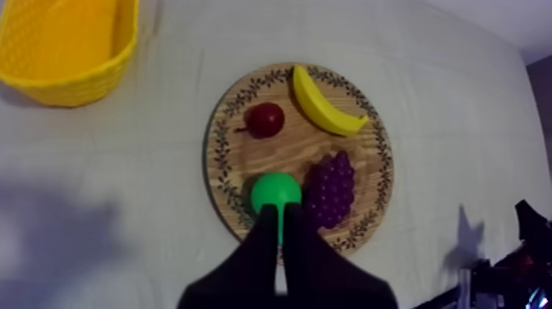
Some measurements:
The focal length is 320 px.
checking depth order, point (x=416, y=199) or point (x=9, y=173) nearer the camera? Tell me briefly. -> Point (x=9, y=173), by the look of it.
Out of point (x=148, y=25) and point (x=159, y=269), which is closer in? Answer in a sentence. -> Point (x=159, y=269) is the nearer one.
Please report the distance between the lens and point (x=115, y=196). A rough figure will do. Tell me briefly. -> 397 millimeters from the camera.
Compare the depth of point (x=61, y=82) and point (x=521, y=32); which is closer to the camera? Tell me briefly. -> Looks like point (x=61, y=82).
What's the distance between point (x=521, y=32) and point (x=9, y=173)? A rough figure will do. Answer in a sentence. -> My estimate is 1476 millimeters.
